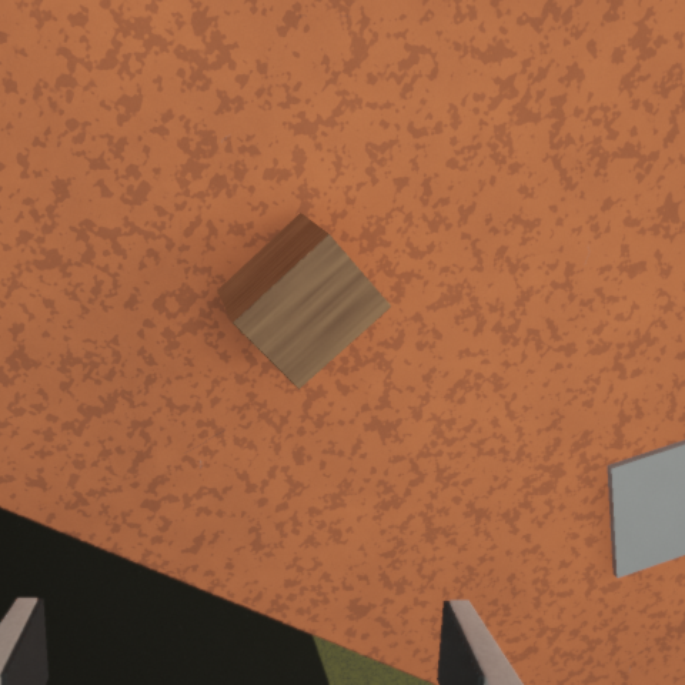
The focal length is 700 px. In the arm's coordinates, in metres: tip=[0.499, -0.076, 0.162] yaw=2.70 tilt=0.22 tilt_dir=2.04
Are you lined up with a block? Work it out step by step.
Block: at (301, 300)
Where the gripper would land: (180, 357)
Error right in the image ≈ 0.039 m
Error up in the image ≈ 0.034 m
Image right, in the arm's axes = (cos(yaw), sin(yaw)) = (cos(2.70), sin(2.70)) = (-0.904, 0.427)
Image up, in the arm's axes = (-sin(yaw), cos(yaw)) = (-0.427, -0.904)
Move = error right × image right + error up × image up = 0.039 × (-0.904, 0.427) + 0.034 × (-0.427, -0.904) = (-0.050, -0.014) m
Target = tip + move = (0.499, -0.076) + (-0.050, -0.014) = (0.449, -0.090) m
Length of the move = √((-0.050)² + (-0.014)²) = 0.052 m
Lined up (within 0.02 m)? 0.052 ≥ 0.02, so no
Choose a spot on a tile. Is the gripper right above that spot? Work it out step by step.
Tile: at (660, 505)
Where the gripper would land: (180, 357)
Error right in the image ≈ 0.240 m
Error up in the image ≈ -0.096 m
Image right, in the arm's axes = (cos(yaw), sin(yaw)) = (cos(2.70), sin(2.70)) = (-0.904, 0.427)
Image up, in the arm's axes = (-sin(yaw), cos(yaw)) = (-0.427, -0.904)
Move = error right × image right + error up × image up = 0.240 × (-0.904, 0.427) + (-0.096) × (-0.427, -0.904) = (-0.176, 0.189) m
Target = tip + move = (0.499, -0.076) + (-0.176, 0.189) = (0.323, 0.113) m
Length of the move = √((-0.176)² + 0.189²) = 0.258 m
Lined up (within 0.02 m)? 0.258 ≥ 0.02, so no
